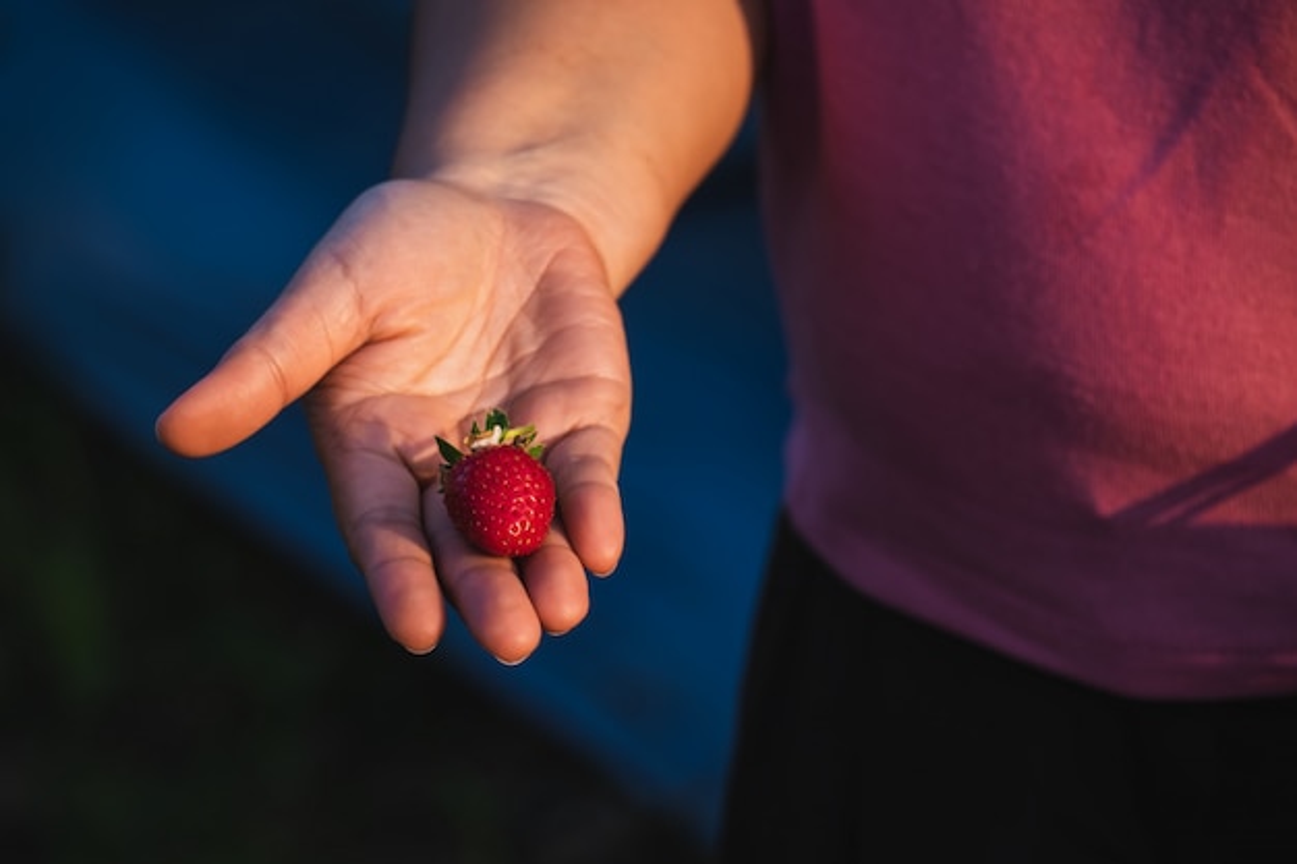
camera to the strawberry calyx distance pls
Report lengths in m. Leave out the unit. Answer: 0.637
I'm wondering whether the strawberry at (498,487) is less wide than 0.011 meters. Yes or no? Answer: No.
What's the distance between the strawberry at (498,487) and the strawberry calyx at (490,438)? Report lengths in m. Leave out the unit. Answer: 0.044
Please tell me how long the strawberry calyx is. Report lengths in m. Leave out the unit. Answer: 0.025
